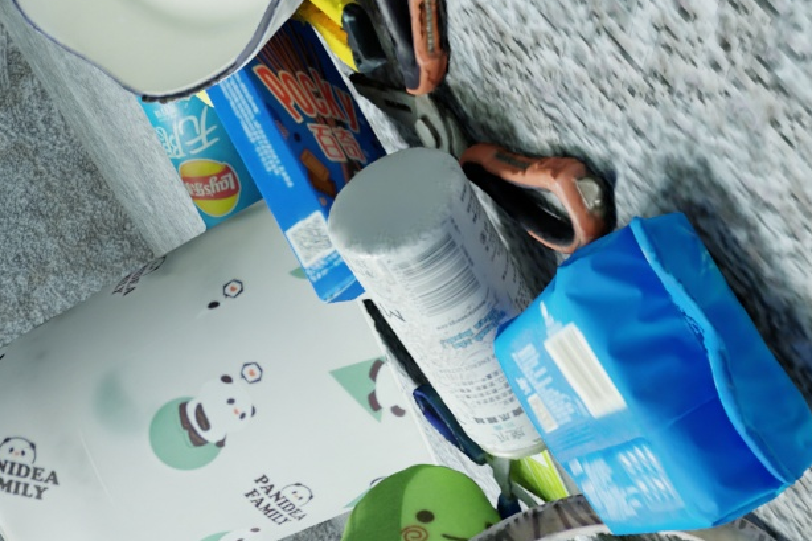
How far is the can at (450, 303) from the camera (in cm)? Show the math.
Edge pixels: (359, 171), (544, 448)
Real span ~ 14.0 cm
Apparent span = sqrt((544 - 359)**2 + (448 - 171)**2) = 333 px
Focal length ~ 1210 px
Depth = focal length * real span / apparent span = 1210 * 14.0 / 333 = 50.9 cm
